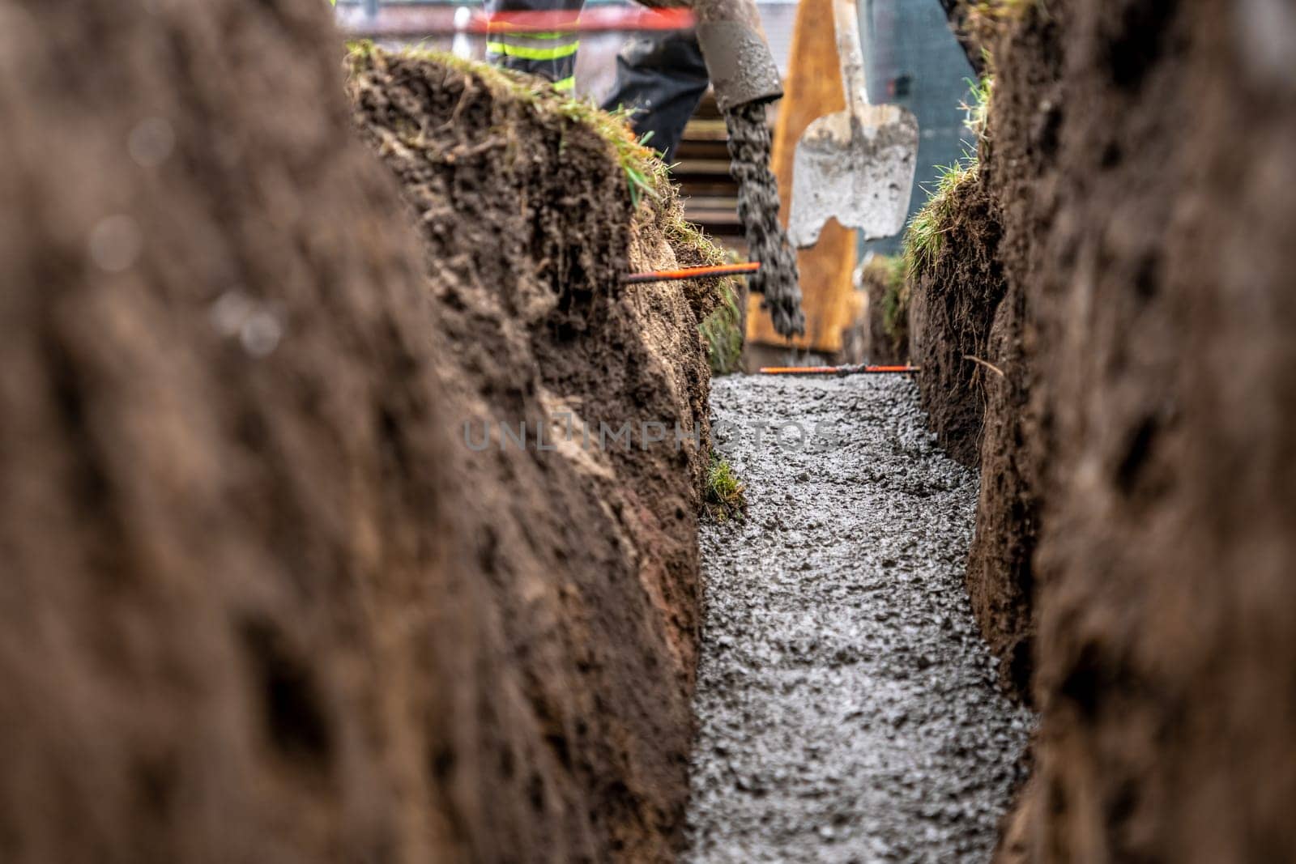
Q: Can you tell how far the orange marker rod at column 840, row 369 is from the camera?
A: Approximately 3.46 m.
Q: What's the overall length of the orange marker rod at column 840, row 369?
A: Approximately 0.38 m.
